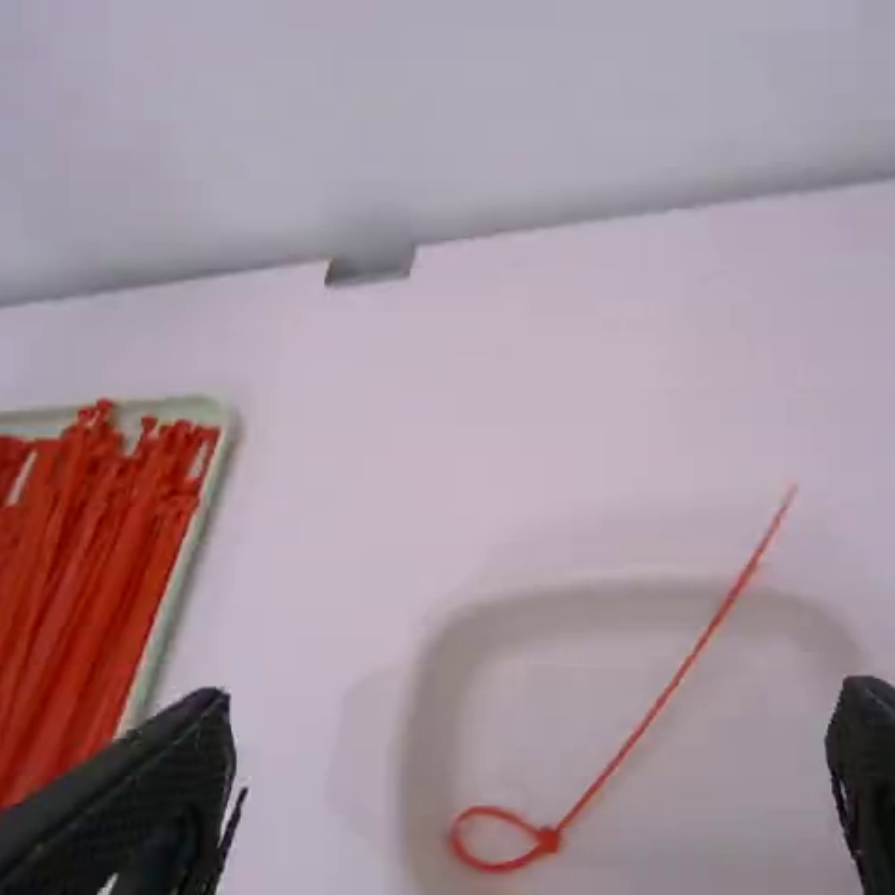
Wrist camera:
> If the camera pans left, does the pale green tray at pixel <207, 418> leave the frame earlier or later than whatever is at the centre right now? Return JSON.
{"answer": "later"}
> If this photo were cut into a left photo and a right photo, which one, left or right, would the pale green tray at pixel <207, 418> mostly fit into? Return JSON.
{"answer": "left"}
